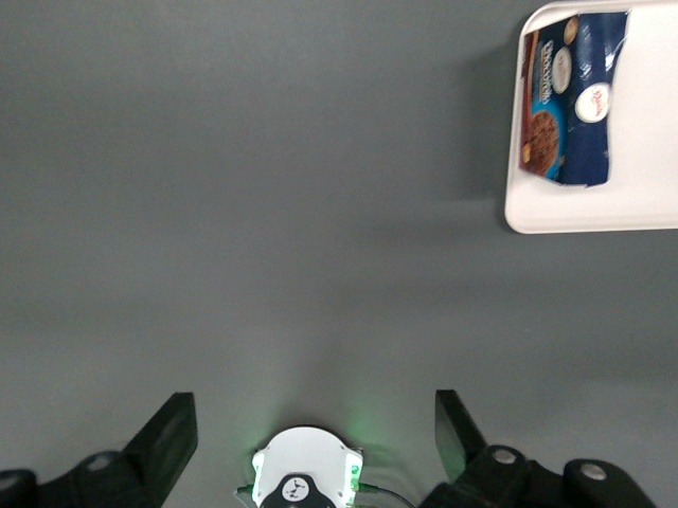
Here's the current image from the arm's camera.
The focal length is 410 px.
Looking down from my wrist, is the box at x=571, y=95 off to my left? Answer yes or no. No
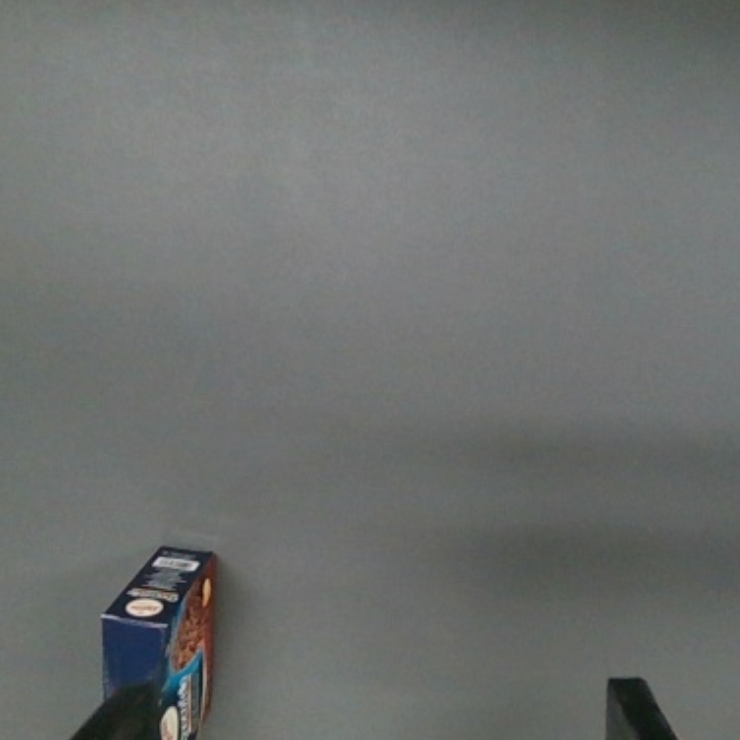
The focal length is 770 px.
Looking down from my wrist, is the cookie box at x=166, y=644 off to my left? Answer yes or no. Yes
